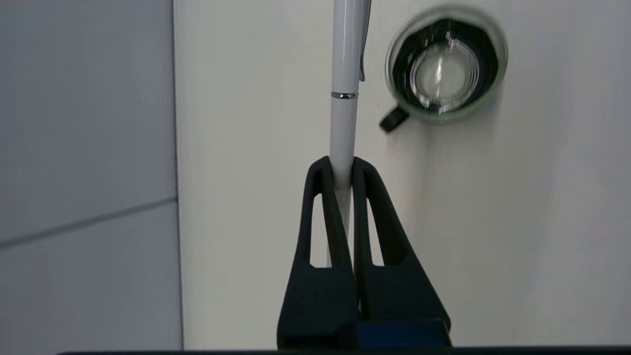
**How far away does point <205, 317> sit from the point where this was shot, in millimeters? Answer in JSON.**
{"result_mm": 400}

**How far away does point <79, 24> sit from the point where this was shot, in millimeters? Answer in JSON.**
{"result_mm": 265}

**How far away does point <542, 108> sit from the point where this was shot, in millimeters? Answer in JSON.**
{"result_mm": 233}

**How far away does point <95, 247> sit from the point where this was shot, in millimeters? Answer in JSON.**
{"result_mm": 298}

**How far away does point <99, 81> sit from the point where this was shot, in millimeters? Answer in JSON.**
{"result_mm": 285}

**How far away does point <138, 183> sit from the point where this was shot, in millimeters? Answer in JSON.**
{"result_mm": 335}

